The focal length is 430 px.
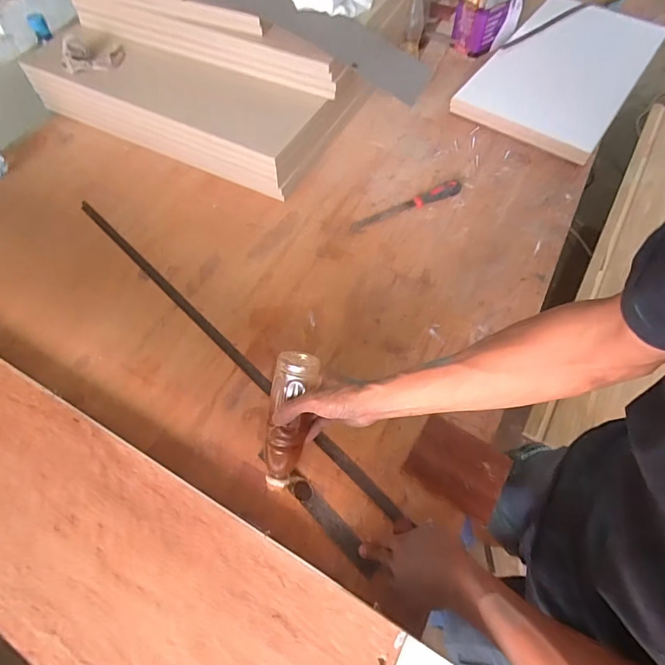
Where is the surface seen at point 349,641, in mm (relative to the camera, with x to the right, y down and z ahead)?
(14, 257, 354)

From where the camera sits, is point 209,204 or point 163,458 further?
point 209,204

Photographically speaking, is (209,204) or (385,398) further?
(209,204)

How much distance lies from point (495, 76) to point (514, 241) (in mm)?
529

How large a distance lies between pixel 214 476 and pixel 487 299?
561mm

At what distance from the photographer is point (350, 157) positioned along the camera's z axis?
96.4 cm

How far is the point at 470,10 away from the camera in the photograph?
1060 millimetres

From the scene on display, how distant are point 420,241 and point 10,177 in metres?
0.911

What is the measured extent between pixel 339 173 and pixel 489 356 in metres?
0.652

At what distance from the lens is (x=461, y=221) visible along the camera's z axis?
0.889 meters

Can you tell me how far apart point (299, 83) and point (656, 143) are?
4.019 feet

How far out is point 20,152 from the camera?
98.3 cm

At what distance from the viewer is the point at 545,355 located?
1.335 feet

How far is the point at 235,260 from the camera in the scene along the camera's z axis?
0.839 metres

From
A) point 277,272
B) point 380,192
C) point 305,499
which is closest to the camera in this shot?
point 305,499

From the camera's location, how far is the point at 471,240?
2.833 ft

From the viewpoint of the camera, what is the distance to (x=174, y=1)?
35.03 inches

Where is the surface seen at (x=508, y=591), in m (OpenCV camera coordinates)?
(0.158, 0.233, 0.382)

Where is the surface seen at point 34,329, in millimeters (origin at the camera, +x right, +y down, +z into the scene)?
(-520, -5, 742)

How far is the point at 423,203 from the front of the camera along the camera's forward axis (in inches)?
35.49

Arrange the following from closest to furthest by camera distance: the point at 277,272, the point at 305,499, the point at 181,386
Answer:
the point at 305,499 < the point at 181,386 < the point at 277,272

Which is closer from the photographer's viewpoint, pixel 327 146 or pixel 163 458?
pixel 163 458

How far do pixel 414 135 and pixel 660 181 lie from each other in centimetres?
92.8
